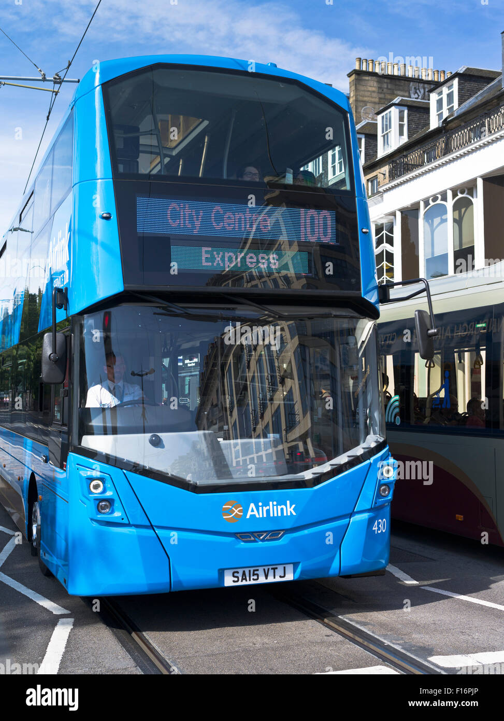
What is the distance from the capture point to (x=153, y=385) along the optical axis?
19.6ft

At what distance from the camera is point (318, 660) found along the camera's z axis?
5254 millimetres

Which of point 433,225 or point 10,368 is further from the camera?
point 433,225

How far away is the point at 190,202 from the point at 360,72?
3030 centimetres

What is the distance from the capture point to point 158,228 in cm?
615

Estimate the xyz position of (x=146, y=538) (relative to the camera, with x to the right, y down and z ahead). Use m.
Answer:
(-0.77, 1.30, 5.82)

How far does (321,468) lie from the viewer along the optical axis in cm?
629

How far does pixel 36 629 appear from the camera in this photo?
621 cm

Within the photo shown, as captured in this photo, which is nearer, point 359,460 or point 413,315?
point 359,460

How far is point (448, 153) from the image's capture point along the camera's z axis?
23.9 meters

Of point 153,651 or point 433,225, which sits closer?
point 153,651

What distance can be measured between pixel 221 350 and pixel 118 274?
3.18 ft

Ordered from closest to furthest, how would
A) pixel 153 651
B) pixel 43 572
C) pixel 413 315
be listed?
pixel 153 651, pixel 43 572, pixel 413 315

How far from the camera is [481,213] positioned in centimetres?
2219

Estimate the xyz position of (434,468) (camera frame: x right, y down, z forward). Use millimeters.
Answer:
(2194, 1293, 9602)

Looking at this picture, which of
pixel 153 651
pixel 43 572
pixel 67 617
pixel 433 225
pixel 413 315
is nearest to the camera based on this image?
pixel 153 651

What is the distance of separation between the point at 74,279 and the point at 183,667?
9.87ft

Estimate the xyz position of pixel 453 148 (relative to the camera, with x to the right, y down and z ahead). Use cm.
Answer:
(610, -641, 2417)

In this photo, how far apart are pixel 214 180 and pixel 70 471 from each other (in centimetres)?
254

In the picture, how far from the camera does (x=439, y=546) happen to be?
995 centimetres

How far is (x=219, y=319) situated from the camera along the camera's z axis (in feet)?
20.4

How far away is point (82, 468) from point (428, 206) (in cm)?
2147

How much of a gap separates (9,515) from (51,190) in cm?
633
